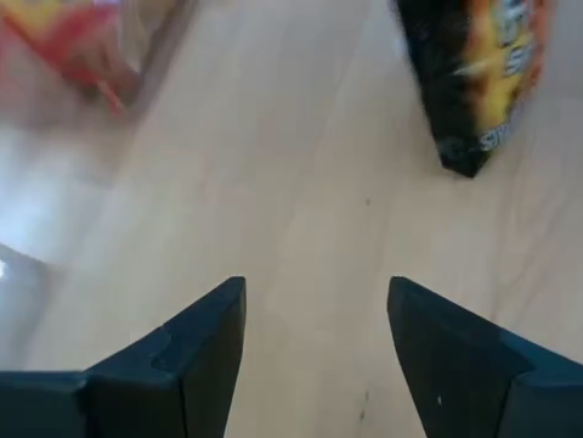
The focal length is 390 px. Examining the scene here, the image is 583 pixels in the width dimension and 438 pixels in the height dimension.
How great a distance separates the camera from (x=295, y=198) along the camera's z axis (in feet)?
0.72

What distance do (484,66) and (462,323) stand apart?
0.395 feet

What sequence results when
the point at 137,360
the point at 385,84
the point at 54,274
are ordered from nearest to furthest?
the point at 137,360, the point at 385,84, the point at 54,274

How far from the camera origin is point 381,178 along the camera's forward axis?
0.672 feet

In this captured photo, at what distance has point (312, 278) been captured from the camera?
0.646ft

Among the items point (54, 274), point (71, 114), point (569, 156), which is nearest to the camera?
point (569, 156)

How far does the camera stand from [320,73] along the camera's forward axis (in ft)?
0.80

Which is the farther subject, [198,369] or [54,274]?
[54,274]

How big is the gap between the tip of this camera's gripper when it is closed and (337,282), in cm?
8.4

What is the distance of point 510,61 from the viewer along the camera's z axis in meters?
0.16

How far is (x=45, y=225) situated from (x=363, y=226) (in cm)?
23.0

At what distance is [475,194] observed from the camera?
0.609 feet

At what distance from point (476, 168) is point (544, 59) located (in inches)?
2.67

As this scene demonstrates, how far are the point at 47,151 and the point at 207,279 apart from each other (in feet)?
0.66

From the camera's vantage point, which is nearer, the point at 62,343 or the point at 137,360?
the point at 137,360

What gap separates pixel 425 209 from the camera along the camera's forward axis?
19.1 centimetres

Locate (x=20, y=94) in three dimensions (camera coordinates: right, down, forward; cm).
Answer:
(-23.6, -10.8, 33.1)

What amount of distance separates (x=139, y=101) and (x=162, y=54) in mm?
46

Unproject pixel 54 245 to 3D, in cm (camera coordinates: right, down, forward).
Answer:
(-16.6, 1.8, 26.8)

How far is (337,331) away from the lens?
7.20 inches

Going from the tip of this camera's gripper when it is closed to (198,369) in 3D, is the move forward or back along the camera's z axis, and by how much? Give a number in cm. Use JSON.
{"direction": "back", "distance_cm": 4.5}

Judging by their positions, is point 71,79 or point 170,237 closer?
point 170,237

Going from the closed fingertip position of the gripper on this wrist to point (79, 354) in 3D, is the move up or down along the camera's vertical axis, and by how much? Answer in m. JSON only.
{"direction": "down", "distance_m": 0.059}

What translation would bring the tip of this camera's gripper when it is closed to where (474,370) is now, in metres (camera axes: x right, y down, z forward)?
(0.024, 0.005, -0.043)

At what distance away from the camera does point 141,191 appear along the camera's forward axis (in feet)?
0.85

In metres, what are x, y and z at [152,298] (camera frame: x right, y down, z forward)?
(-0.080, 0.046, 0.224)

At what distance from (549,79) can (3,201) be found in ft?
1.25
